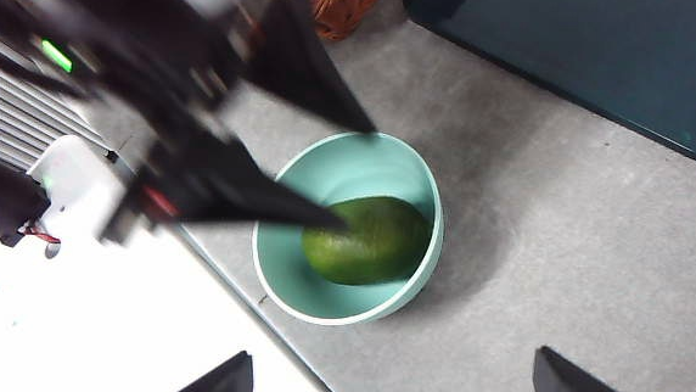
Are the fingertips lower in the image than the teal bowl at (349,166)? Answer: Yes
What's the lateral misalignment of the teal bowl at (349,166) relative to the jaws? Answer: Left: 1.1in
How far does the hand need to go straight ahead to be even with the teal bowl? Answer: 9.8in
